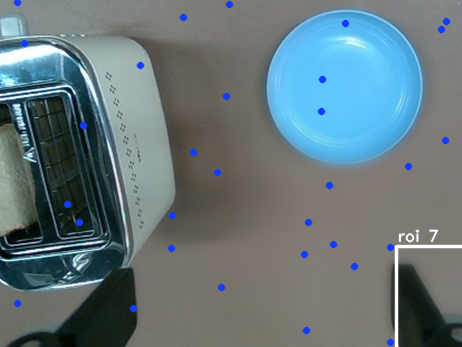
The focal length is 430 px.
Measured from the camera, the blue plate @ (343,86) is 0.567 m away.
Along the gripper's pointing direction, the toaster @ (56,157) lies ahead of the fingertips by 0.255 m.
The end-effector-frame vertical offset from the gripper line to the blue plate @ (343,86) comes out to 0.060 m up.
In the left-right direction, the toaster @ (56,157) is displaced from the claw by 0.222 m left.
